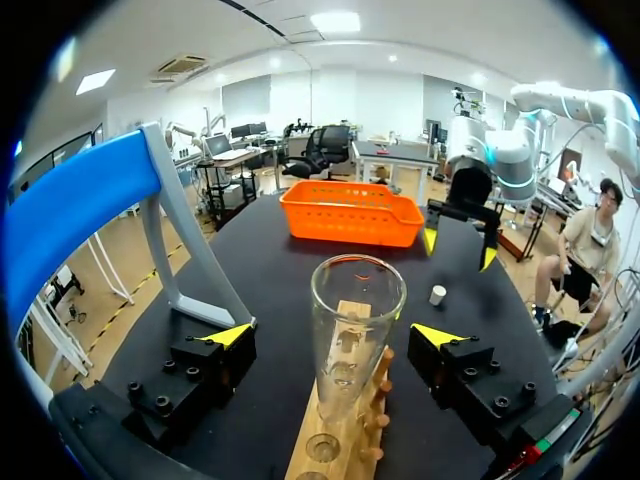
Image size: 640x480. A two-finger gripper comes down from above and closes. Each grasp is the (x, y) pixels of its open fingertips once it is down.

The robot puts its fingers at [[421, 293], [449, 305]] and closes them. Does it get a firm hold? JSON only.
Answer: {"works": true}

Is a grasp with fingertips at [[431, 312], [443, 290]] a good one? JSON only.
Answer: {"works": true}

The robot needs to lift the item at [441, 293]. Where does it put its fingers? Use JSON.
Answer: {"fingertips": [[424, 293], [446, 304]]}

